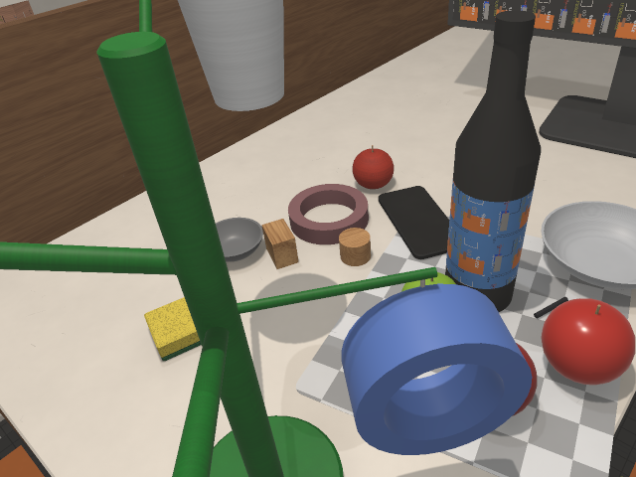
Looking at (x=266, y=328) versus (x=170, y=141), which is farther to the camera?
(x=266, y=328)

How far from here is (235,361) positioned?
0.316 m

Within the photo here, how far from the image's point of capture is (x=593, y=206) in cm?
64.0

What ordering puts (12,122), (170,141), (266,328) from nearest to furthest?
(170,141)
(266,328)
(12,122)

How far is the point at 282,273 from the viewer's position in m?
0.646

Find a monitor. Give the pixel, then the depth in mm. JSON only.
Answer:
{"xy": [635, 66], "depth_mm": 783}

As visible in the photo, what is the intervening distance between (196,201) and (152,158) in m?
0.029

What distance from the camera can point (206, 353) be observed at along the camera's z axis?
10.46 inches

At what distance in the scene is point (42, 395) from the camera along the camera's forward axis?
21.22 inches

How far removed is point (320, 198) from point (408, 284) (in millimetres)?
249

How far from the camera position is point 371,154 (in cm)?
74.1

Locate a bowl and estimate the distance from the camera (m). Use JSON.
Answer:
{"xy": [238, 238], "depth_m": 0.702}

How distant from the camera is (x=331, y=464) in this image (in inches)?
17.13

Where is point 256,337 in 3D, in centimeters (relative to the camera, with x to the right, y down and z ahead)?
(-6.6, 10.7, 57.0)

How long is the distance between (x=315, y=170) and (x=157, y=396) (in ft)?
1.411

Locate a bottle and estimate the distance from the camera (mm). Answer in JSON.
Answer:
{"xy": [495, 171], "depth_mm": 450}

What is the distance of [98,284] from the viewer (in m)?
0.662

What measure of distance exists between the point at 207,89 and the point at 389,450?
70.3 cm

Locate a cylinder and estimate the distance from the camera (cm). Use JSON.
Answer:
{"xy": [355, 246], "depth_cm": 62.5}

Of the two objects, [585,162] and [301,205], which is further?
[585,162]

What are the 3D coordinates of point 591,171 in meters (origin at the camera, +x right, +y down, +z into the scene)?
(0.404, -0.099, 0.756)
